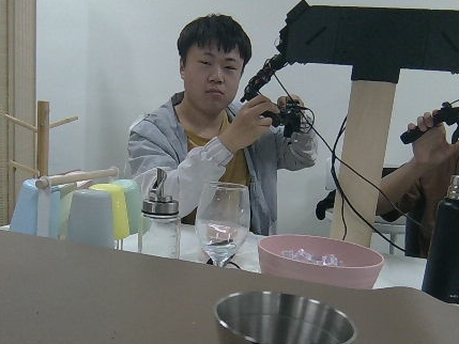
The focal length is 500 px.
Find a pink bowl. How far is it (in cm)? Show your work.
Position in the image: (367, 268)
Edges: (258, 249), (379, 269)
Size in the image = sqrt((379 - 258)^2 + (269 - 249)^2) = 123 px
True size: about 17.8 cm
Distance = focal length * true size / size in the image = 500 * 17.8 / 123 = 72.4 cm
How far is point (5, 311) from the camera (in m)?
0.432
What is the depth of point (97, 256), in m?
0.616
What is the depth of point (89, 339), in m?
0.396
